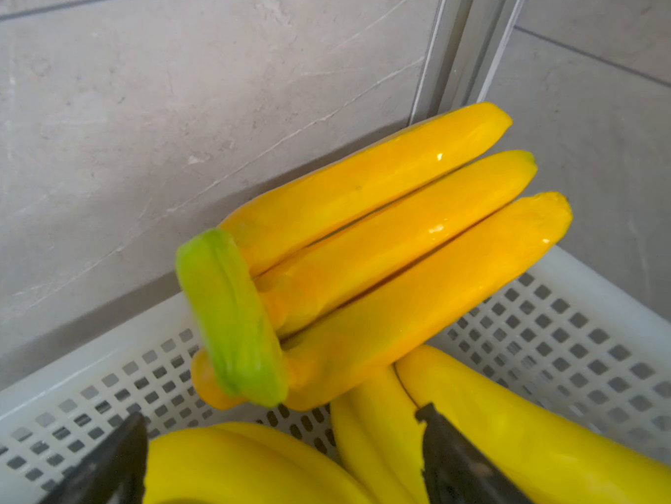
### Q: in the gripper frame, how should the end effector translate to align with the loose bananas at <244, 475>? Reply in plain English.
Slide 0.021m to the left and 0.064m down.

### Please find the distance between the white basket at <604, 320> and the gripper's fingertips. Reply in plain English.
Roughly 0.189m.

### What is the depth gap between the gripper fingertips and the loose bananas at <244, 475>, along the approach direction only? Reply in plain English.
Estimated 0.024m.

